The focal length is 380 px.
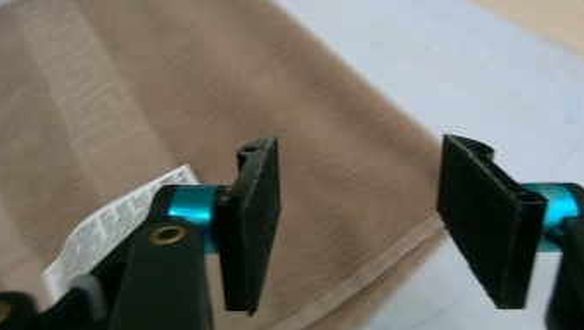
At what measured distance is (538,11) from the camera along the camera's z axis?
24.0 cm

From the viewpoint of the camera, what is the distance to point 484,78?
0.712ft

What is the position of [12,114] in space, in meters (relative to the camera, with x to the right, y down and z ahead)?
(-0.185, -0.034, 0.262)

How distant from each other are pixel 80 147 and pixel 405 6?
23.2cm

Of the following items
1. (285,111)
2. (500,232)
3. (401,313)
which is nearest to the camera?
(500,232)

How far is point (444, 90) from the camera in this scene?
0.715ft

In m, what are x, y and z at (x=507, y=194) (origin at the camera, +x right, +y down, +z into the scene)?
(0.042, 0.006, 0.071)

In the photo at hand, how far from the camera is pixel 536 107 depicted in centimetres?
20.3

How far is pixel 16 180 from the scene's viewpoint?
0.774 ft

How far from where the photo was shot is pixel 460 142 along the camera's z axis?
9.3 cm

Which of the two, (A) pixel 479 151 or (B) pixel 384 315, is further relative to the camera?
(B) pixel 384 315

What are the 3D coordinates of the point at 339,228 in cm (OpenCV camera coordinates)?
(2.3, 3.1, 18.2)

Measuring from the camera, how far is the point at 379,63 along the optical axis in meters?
0.23

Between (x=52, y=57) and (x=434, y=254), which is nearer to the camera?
(x=434, y=254)

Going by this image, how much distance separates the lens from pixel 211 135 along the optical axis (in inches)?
8.84

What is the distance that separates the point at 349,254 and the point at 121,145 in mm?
152

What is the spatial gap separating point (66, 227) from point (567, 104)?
28.3 centimetres

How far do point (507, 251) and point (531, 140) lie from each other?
0.16 m

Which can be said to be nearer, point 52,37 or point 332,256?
point 332,256

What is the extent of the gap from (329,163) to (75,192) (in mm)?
140

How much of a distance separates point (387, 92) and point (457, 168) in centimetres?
13.9

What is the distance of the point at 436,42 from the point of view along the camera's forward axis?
0.773 feet

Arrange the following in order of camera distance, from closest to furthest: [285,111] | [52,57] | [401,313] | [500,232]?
[500,232]
[401,313]
[285,111]
[52,57]
